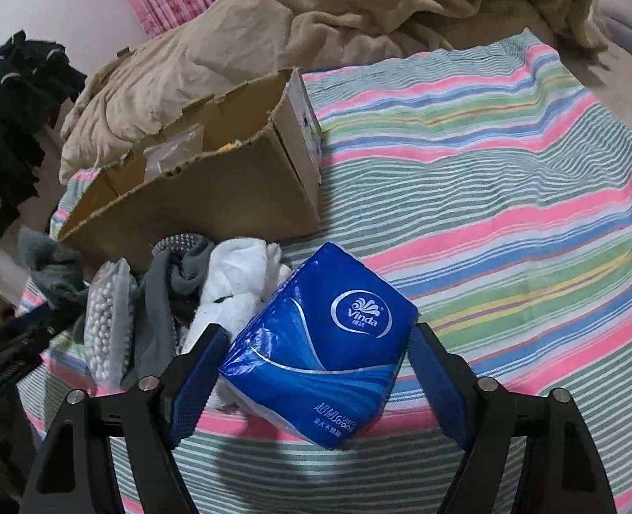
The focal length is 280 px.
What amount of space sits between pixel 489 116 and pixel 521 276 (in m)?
0.164

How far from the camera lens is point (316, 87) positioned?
0.893ft

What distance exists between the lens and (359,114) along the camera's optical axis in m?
0.226

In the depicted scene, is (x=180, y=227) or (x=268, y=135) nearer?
(x=268, y=135)

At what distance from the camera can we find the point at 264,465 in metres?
0.107

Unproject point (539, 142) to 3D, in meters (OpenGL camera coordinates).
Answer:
(0.190, 0.095, -0.169)

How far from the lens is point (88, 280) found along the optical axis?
216mm

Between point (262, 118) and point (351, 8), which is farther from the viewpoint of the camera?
point (351, 8)

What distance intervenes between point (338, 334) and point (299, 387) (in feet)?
0.083

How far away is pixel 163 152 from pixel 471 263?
25.3 centimetres

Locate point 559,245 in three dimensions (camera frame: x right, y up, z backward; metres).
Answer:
(0.134, 0.005, -0.113)

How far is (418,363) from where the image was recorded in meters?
0.100

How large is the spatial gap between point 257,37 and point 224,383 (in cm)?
36.7

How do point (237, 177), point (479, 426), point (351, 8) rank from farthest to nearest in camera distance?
point (351, 8) → point (237, 177) → point (479, 426)

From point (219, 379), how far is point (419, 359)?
0.277 ft

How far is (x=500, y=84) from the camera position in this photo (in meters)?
0.194

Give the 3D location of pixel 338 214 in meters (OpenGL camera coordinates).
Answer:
(0.013, 0.026, -0.168)

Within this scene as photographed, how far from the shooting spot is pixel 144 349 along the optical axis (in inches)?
5.32

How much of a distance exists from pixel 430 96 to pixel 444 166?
0.334ft

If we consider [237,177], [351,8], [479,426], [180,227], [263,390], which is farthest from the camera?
[351,8]

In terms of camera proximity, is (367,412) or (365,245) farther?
(365,245)

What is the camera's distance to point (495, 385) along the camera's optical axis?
0.220ft

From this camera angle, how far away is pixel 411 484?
8.7 cm
